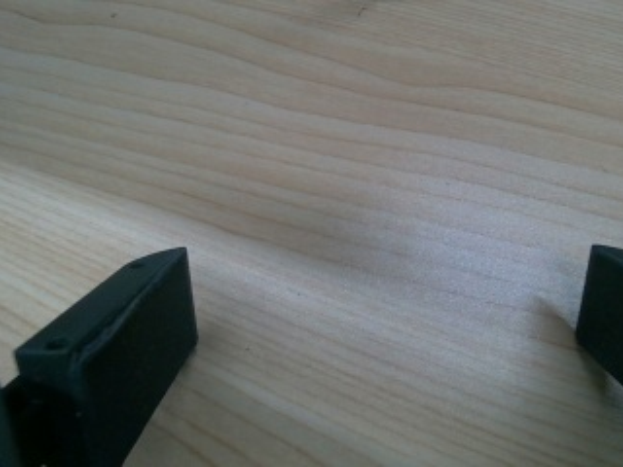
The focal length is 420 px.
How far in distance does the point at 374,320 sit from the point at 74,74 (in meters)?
0.114

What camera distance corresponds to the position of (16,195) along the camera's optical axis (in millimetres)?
113

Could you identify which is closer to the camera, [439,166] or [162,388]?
[162,388]

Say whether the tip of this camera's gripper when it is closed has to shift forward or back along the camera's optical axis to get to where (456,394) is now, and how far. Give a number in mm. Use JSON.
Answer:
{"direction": "back", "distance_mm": 27}

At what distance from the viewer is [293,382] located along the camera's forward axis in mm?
87

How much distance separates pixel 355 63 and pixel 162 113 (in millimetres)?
58

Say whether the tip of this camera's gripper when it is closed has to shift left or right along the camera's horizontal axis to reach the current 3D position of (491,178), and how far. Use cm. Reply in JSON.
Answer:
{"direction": "right", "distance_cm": 2.9}

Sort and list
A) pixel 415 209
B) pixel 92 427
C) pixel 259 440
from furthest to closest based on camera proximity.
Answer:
pixel 415 209 → pixel 259 440 → pixel 92 427

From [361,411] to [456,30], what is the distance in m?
0.118

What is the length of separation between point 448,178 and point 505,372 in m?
0.049

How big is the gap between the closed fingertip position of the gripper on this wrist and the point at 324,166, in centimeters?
3.0

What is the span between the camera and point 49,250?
0.344ft

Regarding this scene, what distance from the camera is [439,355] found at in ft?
0.288

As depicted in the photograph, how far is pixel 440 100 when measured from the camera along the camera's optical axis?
0.393 feet

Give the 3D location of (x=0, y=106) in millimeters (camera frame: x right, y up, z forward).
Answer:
(-88, 36, 127)

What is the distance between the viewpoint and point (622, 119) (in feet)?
0.371

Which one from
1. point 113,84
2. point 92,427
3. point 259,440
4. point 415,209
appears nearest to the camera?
point 92,427

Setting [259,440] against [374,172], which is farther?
[374,172]

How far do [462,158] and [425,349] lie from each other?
0.052 meters

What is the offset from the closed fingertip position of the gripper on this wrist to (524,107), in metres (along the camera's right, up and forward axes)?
(0.043, 0.045, 0.006)

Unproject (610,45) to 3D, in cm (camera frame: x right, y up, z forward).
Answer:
(9.5, 6.0, 12.6)

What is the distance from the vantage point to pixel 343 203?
106 millimetres

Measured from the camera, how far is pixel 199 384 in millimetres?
89

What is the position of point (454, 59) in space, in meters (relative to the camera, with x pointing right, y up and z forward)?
(0.044, 0.054, 0.127)

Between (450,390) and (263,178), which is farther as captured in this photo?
(263,178)

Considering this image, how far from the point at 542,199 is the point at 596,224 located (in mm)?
14

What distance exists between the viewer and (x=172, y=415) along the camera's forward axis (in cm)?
8.6
